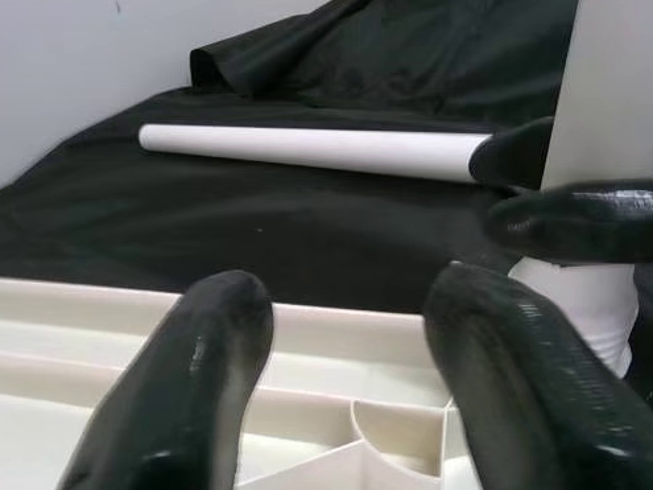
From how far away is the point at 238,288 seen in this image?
0.290ft

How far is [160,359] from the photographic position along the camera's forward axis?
0.067m

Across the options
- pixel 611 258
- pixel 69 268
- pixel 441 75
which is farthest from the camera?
pixel 441 75

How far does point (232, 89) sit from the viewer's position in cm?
70.5

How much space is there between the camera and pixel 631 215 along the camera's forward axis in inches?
6.15

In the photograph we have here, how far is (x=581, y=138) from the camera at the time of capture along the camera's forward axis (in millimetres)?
178

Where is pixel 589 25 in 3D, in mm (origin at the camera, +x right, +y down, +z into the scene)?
(80, -67, 170)

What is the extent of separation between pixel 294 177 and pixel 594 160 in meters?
0.317

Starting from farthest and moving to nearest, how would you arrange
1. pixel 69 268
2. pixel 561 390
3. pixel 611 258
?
pixel 69 268
pixel 611 258
pixel 561 390

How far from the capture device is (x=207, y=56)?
0.697 meters

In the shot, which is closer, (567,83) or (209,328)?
(209,328)

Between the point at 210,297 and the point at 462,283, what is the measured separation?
4.0 centimetres

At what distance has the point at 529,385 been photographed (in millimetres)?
64

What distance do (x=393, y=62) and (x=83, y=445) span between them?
634mm

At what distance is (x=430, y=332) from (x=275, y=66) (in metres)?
0.622

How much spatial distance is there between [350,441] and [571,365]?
151 mm

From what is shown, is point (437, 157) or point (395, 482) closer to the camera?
point (395, 482)

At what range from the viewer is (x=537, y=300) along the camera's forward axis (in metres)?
0.075

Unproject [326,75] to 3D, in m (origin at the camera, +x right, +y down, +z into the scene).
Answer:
(-0.001, -0.206, 0.665)

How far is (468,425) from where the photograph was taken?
8.1 cm

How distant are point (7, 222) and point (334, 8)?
0.448 m

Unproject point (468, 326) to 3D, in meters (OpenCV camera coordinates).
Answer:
(0.021, 0.012, 0.079)

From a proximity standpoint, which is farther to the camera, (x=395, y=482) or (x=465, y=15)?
(x=465, y=15)
